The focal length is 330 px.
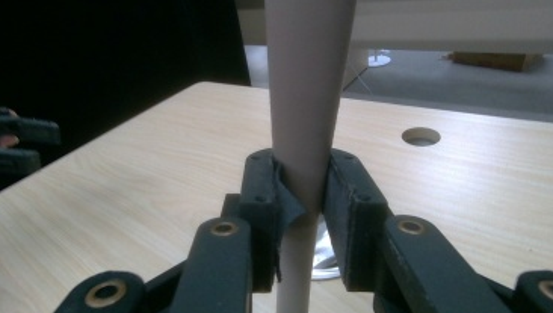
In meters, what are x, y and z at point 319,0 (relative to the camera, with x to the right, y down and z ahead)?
(0.008, -0.031, 0.064)

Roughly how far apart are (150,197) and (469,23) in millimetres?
1473

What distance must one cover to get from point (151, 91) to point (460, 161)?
1.056 meters

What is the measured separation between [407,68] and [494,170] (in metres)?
2.014

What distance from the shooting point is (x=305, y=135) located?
8.5 cm

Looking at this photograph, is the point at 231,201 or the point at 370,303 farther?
the point at 370,303

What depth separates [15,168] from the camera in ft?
1.008

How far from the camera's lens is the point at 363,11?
5.065 feet

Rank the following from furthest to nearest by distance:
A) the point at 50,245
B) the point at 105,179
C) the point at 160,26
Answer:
the point at 160,26 → the point at 105,179 → the point at 50,245

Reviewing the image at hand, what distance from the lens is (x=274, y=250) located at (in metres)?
0.078

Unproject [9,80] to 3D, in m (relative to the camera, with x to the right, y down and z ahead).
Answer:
(-0.689, -0.195, 0.826)

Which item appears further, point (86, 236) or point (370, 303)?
point (86, 236)

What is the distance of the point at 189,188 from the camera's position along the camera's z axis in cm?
45.8

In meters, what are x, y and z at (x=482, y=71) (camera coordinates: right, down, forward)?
(1.225, -0.503, 1.959)

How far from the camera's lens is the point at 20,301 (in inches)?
13.66

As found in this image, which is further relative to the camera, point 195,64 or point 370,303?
point 195,64

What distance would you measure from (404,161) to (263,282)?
38.0 centimetres

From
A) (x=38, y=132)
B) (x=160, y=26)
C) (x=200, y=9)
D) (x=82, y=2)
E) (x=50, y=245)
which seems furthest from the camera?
(x=200, y=9)

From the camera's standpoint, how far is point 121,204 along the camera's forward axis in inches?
17.90

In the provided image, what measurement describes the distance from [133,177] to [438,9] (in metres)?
1.428

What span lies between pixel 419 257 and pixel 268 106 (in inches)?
22.54

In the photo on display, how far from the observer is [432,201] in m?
0.358

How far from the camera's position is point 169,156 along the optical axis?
0.537m
